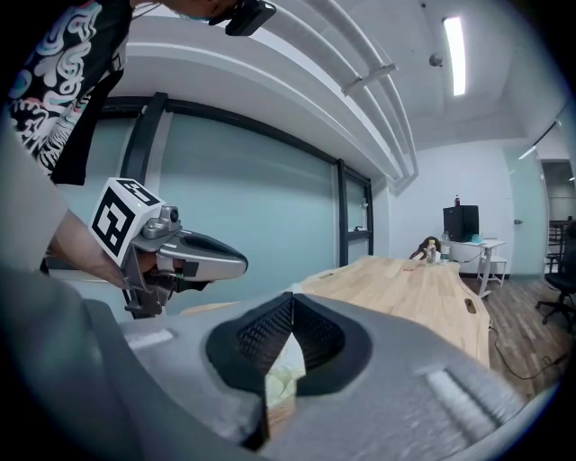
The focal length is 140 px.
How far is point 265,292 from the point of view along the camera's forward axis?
3.125 feet

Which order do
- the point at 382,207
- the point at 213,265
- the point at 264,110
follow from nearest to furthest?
the point at 213,265, the point at 264,110, the point at 382,207

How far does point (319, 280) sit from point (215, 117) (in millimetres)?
1201

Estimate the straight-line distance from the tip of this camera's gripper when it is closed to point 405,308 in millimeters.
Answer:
512

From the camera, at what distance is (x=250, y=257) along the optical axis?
0.89 metres

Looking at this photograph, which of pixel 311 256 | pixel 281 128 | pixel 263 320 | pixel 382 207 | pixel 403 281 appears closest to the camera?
pixel 263 320

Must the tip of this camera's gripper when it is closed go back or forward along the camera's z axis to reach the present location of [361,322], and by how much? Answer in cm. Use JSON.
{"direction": "back", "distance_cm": 5.3}

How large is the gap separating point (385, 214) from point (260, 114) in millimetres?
2064

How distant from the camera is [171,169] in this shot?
1.933 ft

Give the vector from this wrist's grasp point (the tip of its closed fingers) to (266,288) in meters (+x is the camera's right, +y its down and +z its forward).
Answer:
(-0.176, 0.411, 0.852)

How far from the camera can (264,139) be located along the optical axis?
0.95 m

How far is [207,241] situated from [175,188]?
718mm

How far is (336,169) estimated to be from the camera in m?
1.47

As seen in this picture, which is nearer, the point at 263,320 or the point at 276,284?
the point at 263,320

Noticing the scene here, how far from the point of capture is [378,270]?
2.466 feet

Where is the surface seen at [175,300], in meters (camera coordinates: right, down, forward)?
(-0.666, 0.422, 0.583)

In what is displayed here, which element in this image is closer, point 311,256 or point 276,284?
point 276,284

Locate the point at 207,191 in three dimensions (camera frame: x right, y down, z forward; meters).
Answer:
(-0.500, -0.211, 0.725)

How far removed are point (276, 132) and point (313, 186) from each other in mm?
585

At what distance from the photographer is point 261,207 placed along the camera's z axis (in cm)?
94.4

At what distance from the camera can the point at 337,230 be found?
1.47 m

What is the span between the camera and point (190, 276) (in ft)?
0.42

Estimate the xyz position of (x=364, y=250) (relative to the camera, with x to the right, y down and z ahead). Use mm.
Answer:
(1159, 385, 2007)

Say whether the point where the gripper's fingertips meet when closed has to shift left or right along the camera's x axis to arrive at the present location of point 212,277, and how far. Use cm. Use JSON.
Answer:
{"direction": "left", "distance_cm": 8.5}

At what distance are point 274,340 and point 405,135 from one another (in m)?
2.06

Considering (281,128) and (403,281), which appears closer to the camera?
(403,281)

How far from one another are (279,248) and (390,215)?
6.042 feet
